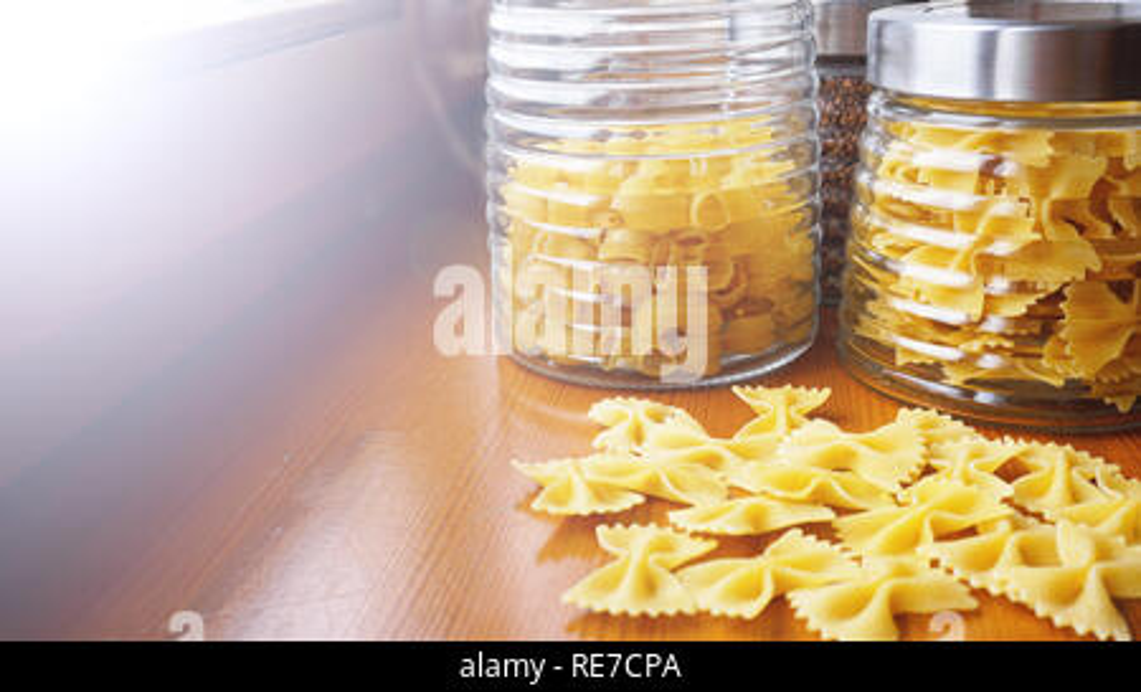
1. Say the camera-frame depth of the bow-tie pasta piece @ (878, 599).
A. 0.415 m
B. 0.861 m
A
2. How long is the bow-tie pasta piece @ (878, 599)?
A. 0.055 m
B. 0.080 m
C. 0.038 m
C
